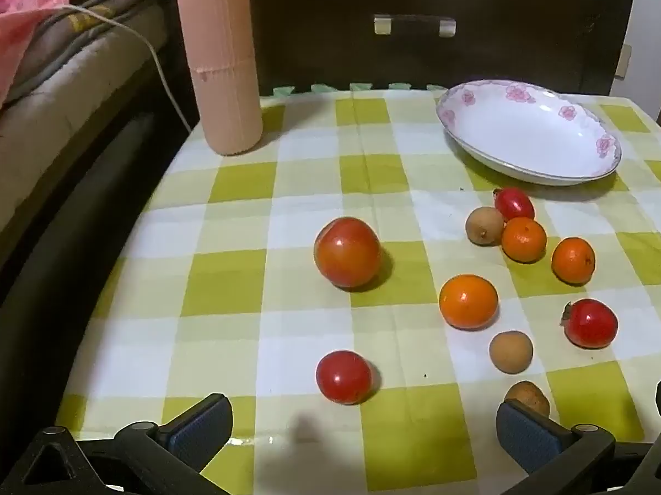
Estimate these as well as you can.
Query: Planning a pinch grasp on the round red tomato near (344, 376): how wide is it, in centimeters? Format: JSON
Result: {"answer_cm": 3.2}
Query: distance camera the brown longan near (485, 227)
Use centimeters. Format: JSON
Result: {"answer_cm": 27.4}
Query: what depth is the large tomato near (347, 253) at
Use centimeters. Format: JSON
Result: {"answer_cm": 23.7}
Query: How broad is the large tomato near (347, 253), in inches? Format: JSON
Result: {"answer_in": 1.6}
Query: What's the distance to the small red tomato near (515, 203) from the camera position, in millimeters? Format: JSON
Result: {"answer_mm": 291}
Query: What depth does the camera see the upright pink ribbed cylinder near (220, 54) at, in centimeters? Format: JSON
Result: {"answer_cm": 27.2}
